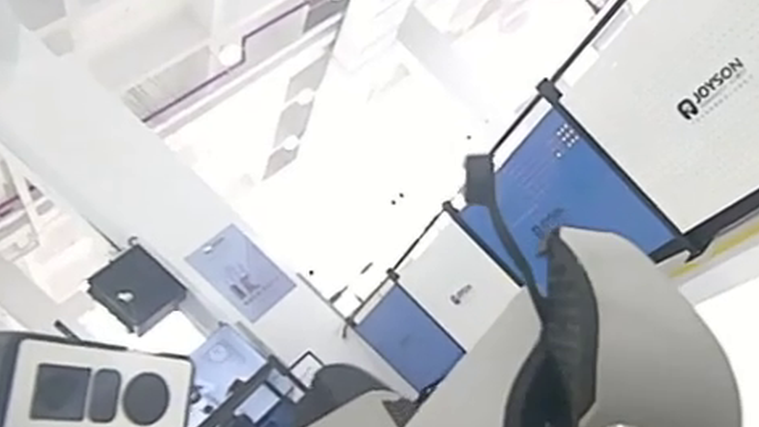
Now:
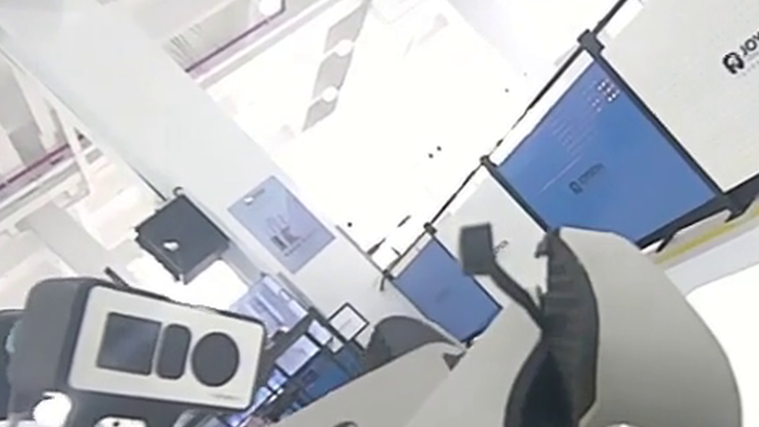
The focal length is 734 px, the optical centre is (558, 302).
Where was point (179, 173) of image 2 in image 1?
[135, 223]
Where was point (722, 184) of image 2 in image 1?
[681, 225]
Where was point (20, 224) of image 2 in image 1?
out of view
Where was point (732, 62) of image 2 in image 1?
[686, 107]
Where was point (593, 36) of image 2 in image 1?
[551, 84]
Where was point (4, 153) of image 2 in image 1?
out of view
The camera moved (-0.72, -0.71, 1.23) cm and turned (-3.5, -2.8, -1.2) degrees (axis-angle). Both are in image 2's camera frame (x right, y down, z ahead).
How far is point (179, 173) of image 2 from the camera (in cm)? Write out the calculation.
Same point in image 1: (135, 223)
Lens distortion: too large to triangulate
Depth by eye ≈ 500.9 cm
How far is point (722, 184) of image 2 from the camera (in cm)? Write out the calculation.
Same point in image 1: (681, 225)
Lens distortion: small
With the camera's turn undone = (681, 225) rotated by (3.5, 2.8, 1.2) degrees = (721, 181)
Disparity in y = 181 - 184 = -3 px, too small to triangulate
Depth by eye ≈ 320.3 cm
